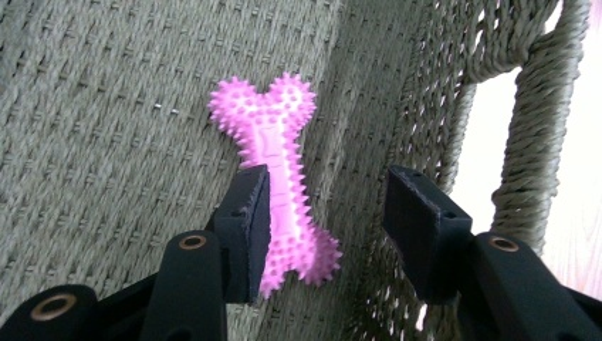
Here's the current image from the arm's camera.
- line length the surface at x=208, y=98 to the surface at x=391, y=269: 142 millimeters
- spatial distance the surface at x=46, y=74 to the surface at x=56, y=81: 6 millimeters
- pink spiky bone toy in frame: Yes
